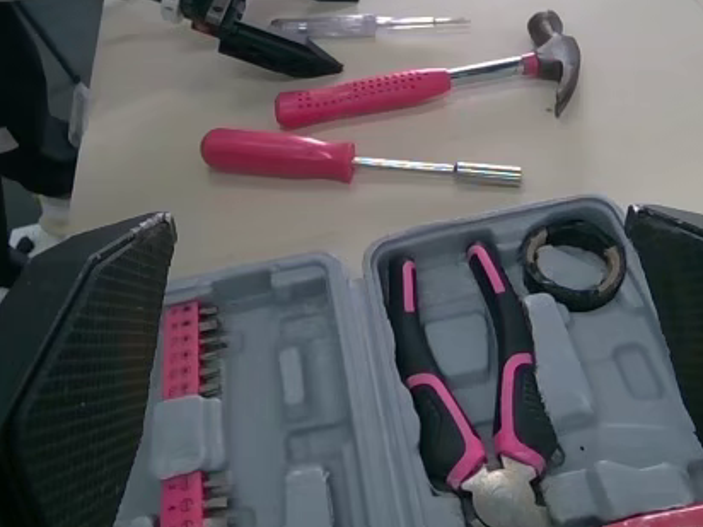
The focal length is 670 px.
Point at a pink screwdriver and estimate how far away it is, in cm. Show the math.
Pixel: (234, 152)
Opposite edges: (201, 147), (521, 176)
Span in the image = sqrt((521 - 201)^2 + (176 - 147)^2) = 321 px
True span: about 17.8 cm
Distance = focal length * true span / span in the image = 670 * 17.8 / 321 = 37.2 cm
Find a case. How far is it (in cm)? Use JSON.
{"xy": [313, 418], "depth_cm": 26.9}
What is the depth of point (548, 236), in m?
0.299
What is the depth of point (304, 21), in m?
0.473
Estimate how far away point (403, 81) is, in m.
0.401
